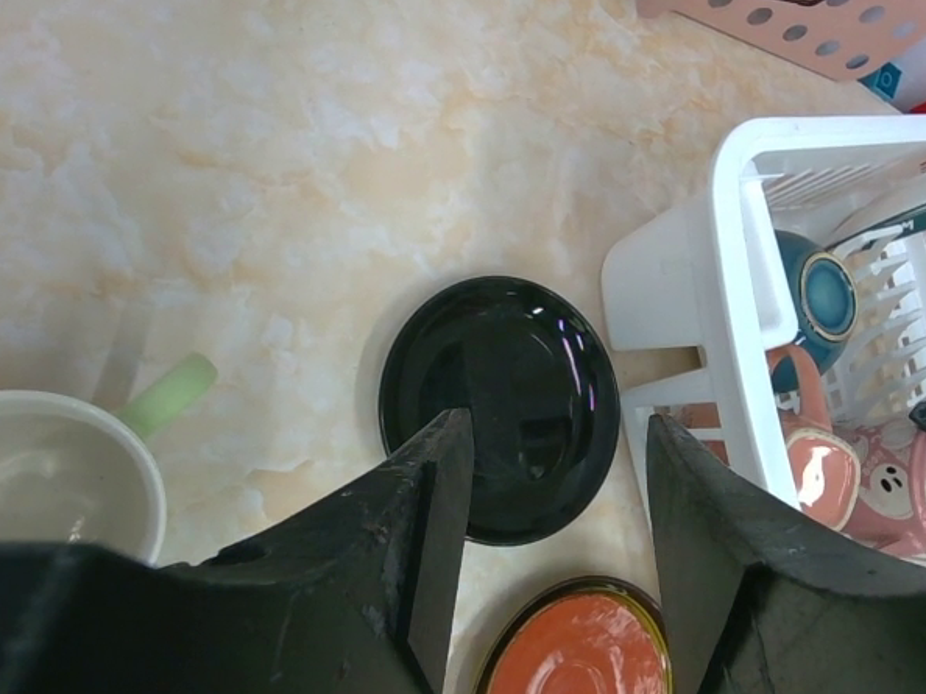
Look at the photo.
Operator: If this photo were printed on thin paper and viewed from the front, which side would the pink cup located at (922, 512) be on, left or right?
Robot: right
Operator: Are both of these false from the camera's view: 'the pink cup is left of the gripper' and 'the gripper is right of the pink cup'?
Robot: yes
